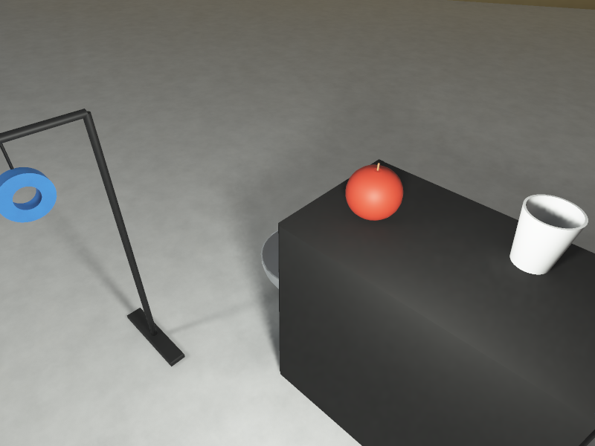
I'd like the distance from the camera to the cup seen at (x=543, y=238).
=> 46.5 cm
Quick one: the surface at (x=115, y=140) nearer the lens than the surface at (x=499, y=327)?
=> nope
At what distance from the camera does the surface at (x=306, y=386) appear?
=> 73.3 cm
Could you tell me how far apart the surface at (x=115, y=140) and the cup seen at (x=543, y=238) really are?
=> 137.3 cm
